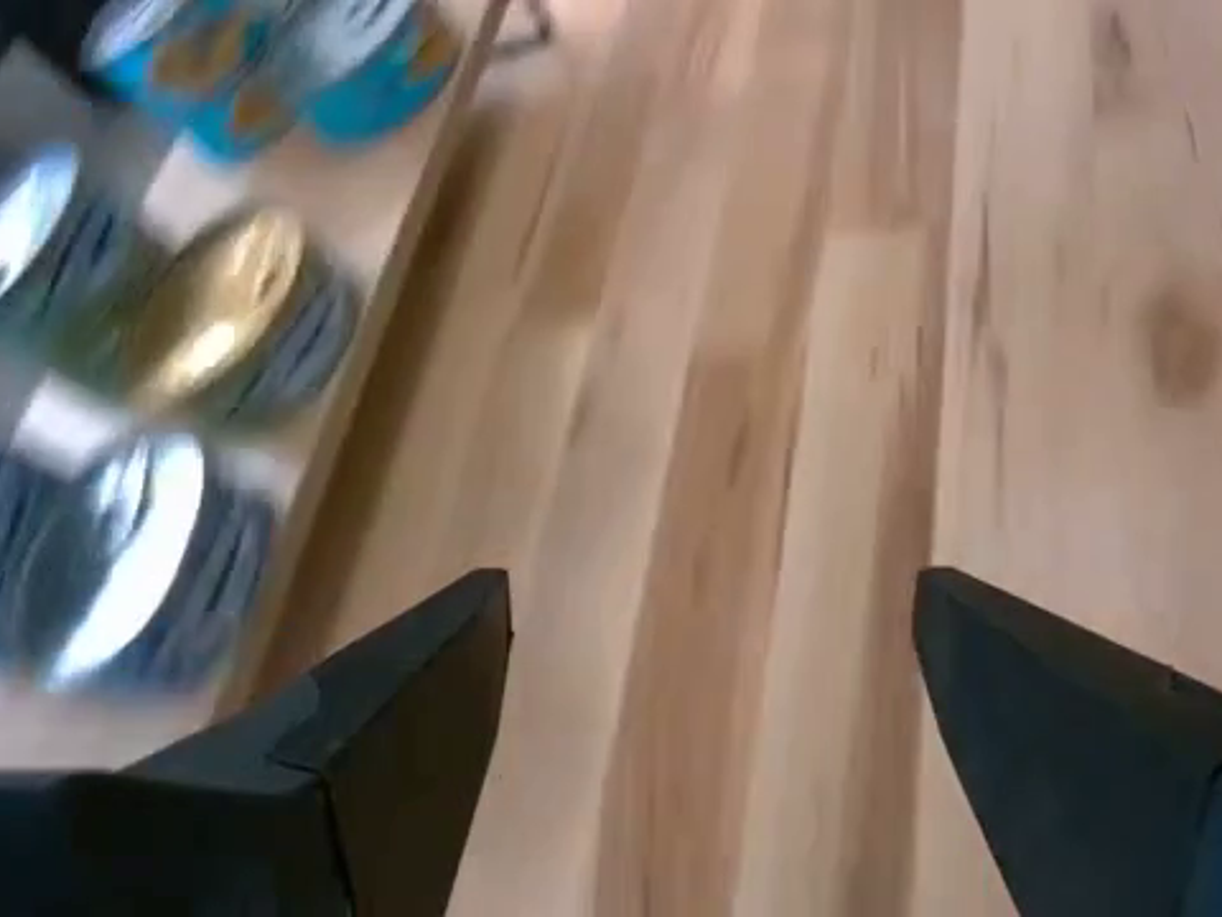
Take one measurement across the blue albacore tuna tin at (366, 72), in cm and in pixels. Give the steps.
Real span ≈ 6.8 cm
Edges: (291, 72), (451, 72)
Apparent span = 451 - 291 = 160 px
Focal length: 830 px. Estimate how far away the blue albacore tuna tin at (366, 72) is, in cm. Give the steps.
Depth = focal length * real span / apparent span = 830 * 6.8 / 160 = 35.3 cm
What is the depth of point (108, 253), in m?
0.320
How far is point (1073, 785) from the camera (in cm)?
7.4
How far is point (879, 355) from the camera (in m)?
0.267
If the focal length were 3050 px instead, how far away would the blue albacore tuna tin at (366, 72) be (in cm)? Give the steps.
Depth = focal length * real span / apparent span = 3050 * 6.8 / 160 = 129.6 cm
